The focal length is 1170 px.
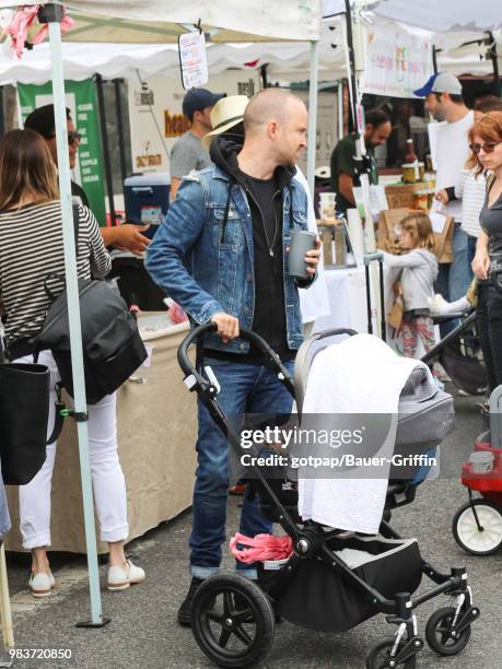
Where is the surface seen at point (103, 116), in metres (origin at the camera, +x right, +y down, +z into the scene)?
(-1.68, -2.49, 13.30)

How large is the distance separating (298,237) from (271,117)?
42 centimetres

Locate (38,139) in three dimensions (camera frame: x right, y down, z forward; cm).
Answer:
(-82, -75, 448)

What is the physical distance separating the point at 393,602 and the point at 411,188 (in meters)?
6.59

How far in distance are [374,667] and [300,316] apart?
129 cm

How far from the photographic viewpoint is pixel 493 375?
600 cm

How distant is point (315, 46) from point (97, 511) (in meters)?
2.36

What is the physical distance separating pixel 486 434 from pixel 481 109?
441cm

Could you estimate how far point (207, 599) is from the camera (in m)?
3.79

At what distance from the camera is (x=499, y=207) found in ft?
19.0

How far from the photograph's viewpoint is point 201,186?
403 centimetres

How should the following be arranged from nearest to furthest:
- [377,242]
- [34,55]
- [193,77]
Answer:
[193,77], [377,242], [34,55]

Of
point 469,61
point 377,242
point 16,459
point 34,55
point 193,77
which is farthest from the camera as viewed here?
point 469,61

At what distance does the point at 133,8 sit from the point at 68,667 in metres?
2.31

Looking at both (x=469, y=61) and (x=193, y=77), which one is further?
(x=469, y=61)

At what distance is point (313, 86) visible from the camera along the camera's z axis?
18.6 ft

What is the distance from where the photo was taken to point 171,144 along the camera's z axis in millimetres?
13641

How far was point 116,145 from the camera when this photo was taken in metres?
25.5

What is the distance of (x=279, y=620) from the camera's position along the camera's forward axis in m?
4.15

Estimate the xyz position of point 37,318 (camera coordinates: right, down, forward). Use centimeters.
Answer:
(-82, -6, 449)

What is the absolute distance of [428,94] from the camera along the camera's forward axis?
9.27 meters

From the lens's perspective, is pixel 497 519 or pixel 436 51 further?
pixel 436 51
